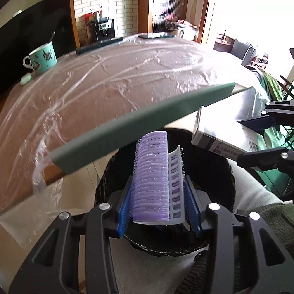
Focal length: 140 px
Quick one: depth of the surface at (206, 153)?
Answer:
Estimated at 0.271 m.
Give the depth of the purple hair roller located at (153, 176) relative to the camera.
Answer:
Maybe 0.089 m.
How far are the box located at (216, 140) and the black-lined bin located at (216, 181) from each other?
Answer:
Close to 0.188 m.
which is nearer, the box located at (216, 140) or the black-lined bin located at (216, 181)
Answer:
The closer one is the box.
